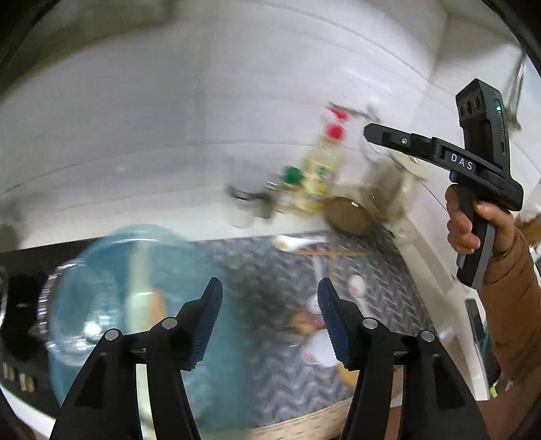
point (x=92, y=275) camera distance:
272 millimetres
point (x=415, y=341) camera distance:
59 millimetres
point (x=374, y=101) camera distance:
369 millimetres
point (x=185, y=203) camera distance:
449 millimetres
